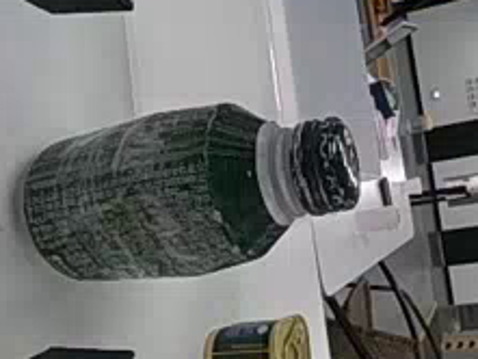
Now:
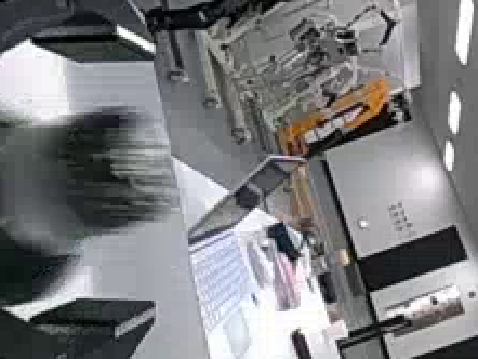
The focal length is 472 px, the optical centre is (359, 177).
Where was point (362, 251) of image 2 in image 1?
[431, 122]
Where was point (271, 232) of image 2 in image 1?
[372, 89]
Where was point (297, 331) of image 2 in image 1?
[383, 180]
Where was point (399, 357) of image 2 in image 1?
[449, 225]
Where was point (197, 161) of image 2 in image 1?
hidden
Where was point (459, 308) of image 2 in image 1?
out of view
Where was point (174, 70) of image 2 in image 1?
out of view
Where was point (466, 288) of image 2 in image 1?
out of view
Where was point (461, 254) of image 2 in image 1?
out of view
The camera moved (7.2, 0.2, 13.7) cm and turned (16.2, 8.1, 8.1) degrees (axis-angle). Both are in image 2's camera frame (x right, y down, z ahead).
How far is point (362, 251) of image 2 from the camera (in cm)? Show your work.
Match in image 1: (431, 122)
Lens distortion: small
With the camera's turn undone = (431, 122) rotated by (-16.2, -8.1, -8.1) degrees = (365, 251)
Shift in x = 365 - 362 = 3 px, too small to triangulate
Depth ≈ 1079.0 cm
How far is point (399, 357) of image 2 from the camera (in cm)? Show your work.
Match in image 1: (449, 225)
Lens distortion: small
With the camera's turn undone = (449, 225) rotated by (-16.2, -8.1, -8.1) degrees = (401, 356)
Shift in x = 401 - 399 = 2 px, too small to triangulate
Depth ≈ 1007.2 cm
